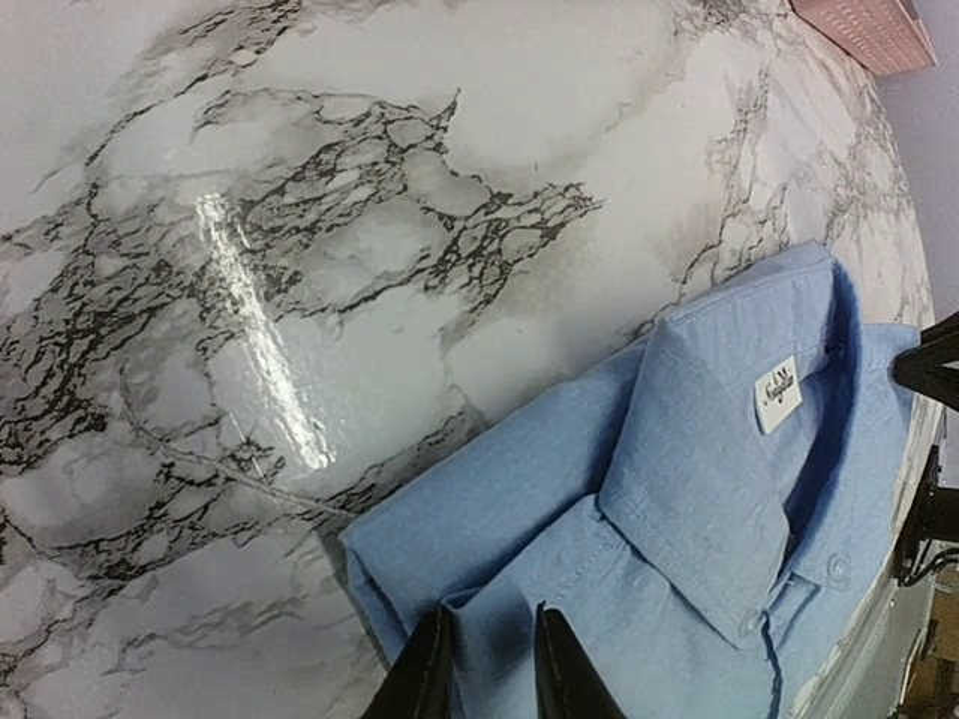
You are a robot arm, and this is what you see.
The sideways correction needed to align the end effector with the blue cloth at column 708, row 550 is 6.4 centimetres to the right.
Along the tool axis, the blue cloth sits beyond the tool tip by 3.7 centimetres.
